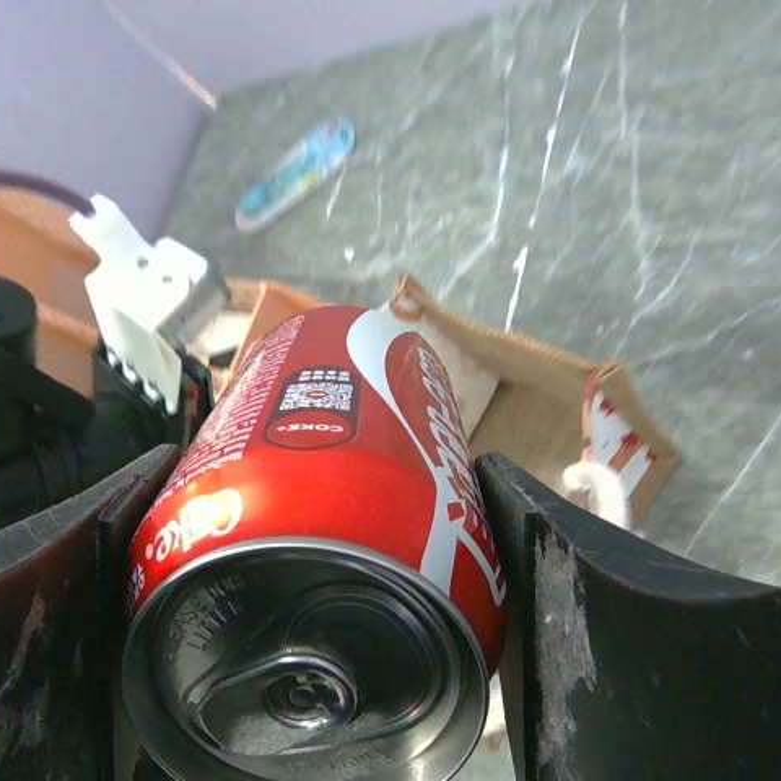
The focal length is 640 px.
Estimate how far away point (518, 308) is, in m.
0.492
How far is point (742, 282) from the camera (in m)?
0.407
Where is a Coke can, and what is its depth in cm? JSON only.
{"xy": [319, 586], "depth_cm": 9.3}
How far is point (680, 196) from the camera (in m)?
0.451
